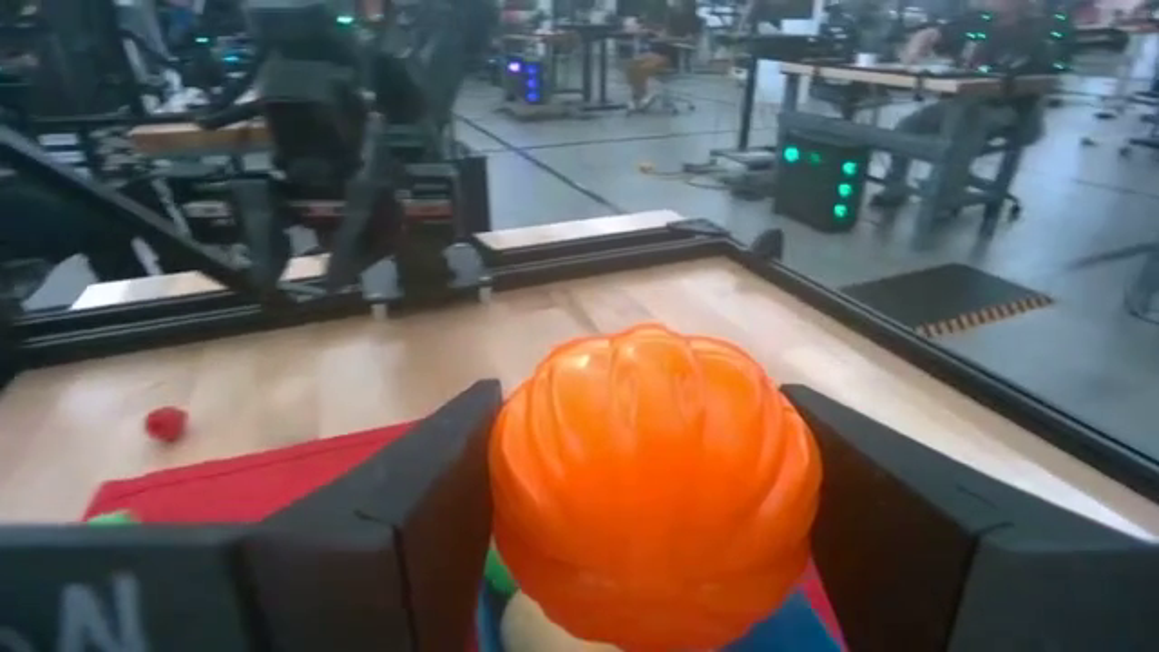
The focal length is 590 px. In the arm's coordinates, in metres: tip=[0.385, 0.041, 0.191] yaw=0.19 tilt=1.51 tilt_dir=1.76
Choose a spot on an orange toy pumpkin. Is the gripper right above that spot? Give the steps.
Orange toy pumpkin: at (654, 480)
Going straight down, the gripper lands: below the picture
Error right in the picture: about -0.001 m
Error up in the picture: about -0.029 m, after correcting for the viewing angle (in raw pixels, the point is above the landing spot)
Picture right, in the arm's axes = (cos(yaw), sin(yaw)) = (cos(0.19), sin(0.19)) = (0.982, 0.189)
Picture up, in the arm's axes = (-sin(yaw), cos(yaw)) = (-0.189, 0.982)
Move = error right * picture right + error up * picture up = -0.001 * (0.982, 0.189) + (-0.029) * (-0.189, 0.982) = (0.004, -0.029) m
Goal = tip + move = (0.385, 0.041) + (0.004, -0.029) = (0.389, 0.012) m
Length of the move = sqrt(0.004^2 + (-0.029)^2) = 0.029 m
Lined up (within 0.02 m)? 0.029 >= 0.02, so no
